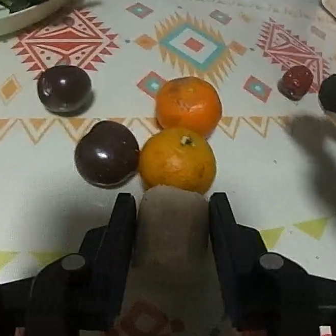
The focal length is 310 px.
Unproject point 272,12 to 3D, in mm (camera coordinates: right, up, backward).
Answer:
(104, 151, -270)

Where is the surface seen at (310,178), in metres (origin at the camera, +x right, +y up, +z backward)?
(0.081, -0.008, -0.165)

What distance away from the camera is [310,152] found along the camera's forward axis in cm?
17.6

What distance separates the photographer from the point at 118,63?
7.29 inches

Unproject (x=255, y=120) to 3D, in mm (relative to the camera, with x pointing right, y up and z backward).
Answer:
(53, 28, -181)

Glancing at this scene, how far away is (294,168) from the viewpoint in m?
0.167

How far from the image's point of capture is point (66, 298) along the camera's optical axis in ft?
0.225

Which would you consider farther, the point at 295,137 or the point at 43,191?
the point at 295,137

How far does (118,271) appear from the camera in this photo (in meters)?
0.083

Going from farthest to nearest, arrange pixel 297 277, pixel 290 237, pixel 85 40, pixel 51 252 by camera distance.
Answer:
pixel 85 40 → pixel 290 237 → pixel 51 252 → pixel 297 277

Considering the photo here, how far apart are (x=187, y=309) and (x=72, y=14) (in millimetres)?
208

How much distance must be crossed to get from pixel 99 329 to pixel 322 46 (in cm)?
29.0

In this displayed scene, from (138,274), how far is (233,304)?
1.78 inches

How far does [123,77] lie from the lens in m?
0.179

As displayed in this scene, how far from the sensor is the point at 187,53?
0.203 metres

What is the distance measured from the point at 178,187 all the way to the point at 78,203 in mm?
46

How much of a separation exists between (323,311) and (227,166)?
9.9 cm

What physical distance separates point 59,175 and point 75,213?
0.067 feet

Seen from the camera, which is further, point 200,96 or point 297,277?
point 200,96

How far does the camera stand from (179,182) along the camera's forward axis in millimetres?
119

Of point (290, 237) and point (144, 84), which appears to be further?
point (144, 84)

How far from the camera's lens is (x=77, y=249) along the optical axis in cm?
12.2

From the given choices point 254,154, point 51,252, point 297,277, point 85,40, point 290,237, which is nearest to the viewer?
point 297,277
